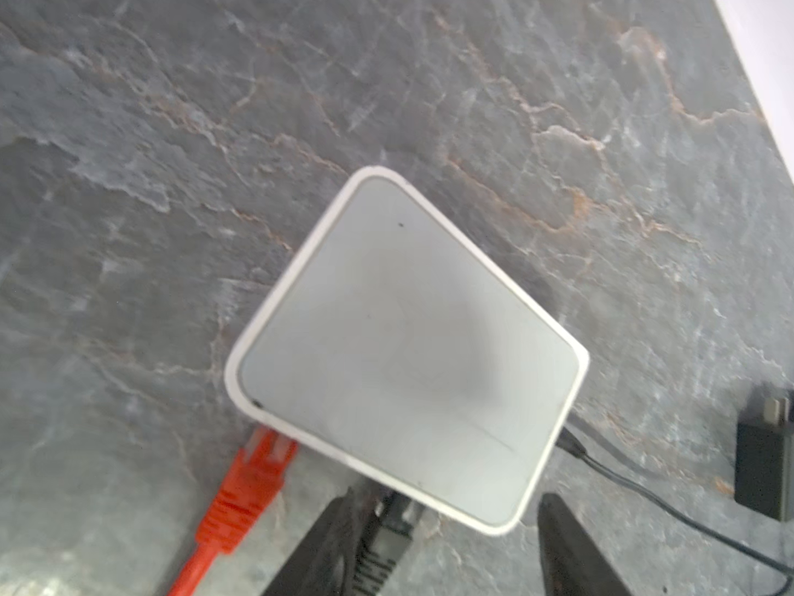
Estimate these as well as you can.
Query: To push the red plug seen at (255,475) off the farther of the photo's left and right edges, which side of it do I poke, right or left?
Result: left
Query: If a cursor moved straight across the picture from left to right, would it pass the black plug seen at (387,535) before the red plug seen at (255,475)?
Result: no
